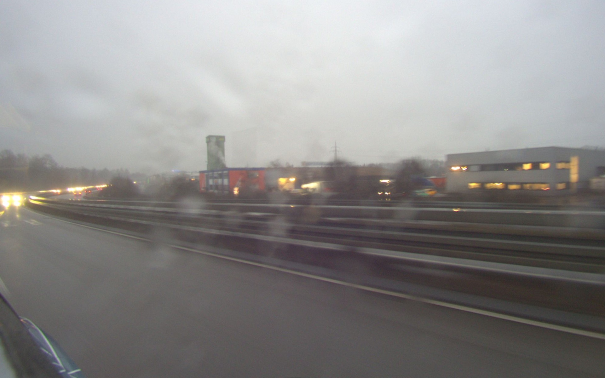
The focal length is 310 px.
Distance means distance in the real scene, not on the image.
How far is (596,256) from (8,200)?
8124cm

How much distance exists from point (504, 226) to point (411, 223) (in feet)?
4.90

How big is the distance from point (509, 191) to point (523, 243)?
22.2 meters

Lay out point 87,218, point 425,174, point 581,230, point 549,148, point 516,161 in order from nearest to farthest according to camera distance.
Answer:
point 581,230 < point 87,218 < point 425,174 < point 549,148 < point 516,161

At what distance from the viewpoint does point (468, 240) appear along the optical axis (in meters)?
4.87

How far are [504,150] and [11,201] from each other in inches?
3795

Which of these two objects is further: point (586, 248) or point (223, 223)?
point (223, 223)

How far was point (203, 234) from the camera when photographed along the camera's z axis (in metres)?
10.4

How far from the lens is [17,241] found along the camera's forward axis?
10654 millimetres

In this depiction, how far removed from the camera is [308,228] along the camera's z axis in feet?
22.5

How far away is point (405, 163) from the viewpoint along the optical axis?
1757 inches

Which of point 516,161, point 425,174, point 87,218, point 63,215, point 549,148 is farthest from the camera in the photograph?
point 516,161

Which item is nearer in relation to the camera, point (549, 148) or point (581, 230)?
point (581, 230)

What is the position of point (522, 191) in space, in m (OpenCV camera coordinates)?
(16.89, 0.28, 23.57)

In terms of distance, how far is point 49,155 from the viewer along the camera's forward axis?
12.9ft

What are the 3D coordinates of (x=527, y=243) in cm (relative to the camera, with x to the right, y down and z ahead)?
(318, 75, 436)

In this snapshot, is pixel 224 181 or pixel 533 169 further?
pixel 224 181

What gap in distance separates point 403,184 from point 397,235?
75.7 feet

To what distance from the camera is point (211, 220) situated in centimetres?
930

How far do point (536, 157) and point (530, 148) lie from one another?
2057mm

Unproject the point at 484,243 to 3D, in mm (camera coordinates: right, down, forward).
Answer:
(2797, 799, 4702)

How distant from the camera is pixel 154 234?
1133 centimetres

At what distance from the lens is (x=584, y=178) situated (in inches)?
825
